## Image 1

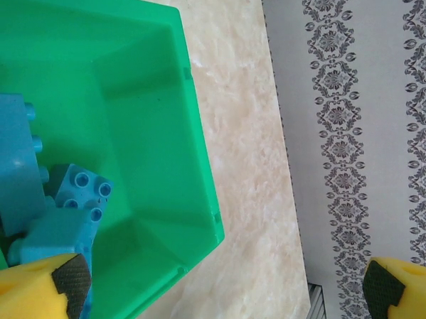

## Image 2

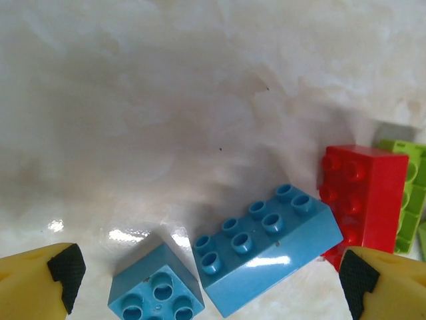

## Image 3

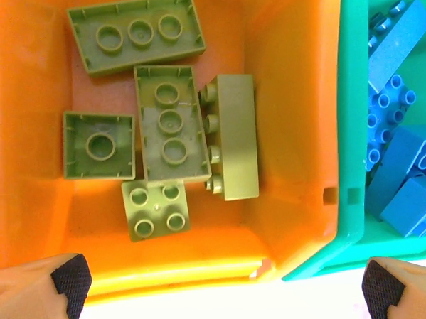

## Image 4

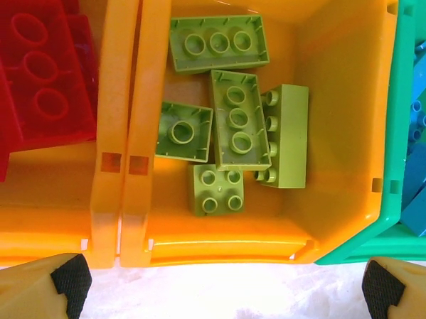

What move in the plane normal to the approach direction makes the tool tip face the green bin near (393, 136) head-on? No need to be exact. Right: 83 mm and up: 25 mm.
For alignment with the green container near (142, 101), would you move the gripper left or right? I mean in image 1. Left.
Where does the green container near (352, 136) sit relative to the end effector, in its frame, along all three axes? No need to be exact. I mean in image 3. Right: 49 mm, up: 35 mm and forward: 34 mm.
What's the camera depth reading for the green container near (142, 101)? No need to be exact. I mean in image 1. 175 mm.
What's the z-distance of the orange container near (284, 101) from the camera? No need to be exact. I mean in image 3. 125 mm.
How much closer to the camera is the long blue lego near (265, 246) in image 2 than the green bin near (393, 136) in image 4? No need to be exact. 27 mm.
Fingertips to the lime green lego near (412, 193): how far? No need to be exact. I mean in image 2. 129 mm.
